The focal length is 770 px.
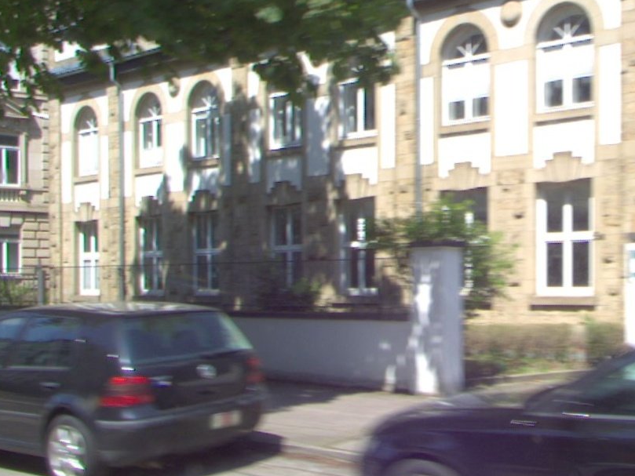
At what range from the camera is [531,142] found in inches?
617

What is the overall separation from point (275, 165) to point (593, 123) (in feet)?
29.3

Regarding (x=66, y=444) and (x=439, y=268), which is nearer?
(x=66, y=444)

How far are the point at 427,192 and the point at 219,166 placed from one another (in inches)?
281

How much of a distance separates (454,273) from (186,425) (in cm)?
461

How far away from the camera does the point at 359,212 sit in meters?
19.0

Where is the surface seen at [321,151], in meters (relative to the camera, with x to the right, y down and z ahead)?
(0.16, -2.05, 19.75)

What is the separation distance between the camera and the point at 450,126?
57.0 feet

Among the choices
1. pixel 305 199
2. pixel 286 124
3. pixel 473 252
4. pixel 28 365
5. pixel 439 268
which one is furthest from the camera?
pixel 286 124

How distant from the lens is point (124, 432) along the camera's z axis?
621cm

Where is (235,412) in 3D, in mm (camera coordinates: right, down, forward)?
(-684, 1460, 6906)

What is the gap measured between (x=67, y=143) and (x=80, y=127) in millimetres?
680

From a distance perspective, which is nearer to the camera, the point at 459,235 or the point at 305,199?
the point at 459,235

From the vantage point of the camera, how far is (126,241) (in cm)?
2504

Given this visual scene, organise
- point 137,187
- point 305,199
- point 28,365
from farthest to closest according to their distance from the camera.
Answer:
1. point 137,187
2. point 305,199
3. point 28,365

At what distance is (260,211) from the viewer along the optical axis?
21101 millimetres

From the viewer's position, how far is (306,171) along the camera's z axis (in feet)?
65.9

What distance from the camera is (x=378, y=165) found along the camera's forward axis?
18.5 metres

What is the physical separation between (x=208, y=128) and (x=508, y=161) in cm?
984

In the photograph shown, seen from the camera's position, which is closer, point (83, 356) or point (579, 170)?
point (83, 356)

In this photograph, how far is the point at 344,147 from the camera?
19.2 m

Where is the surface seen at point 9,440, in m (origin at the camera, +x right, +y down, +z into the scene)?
(-2.58, 1.69, 7.18)

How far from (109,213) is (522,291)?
47.8 feet
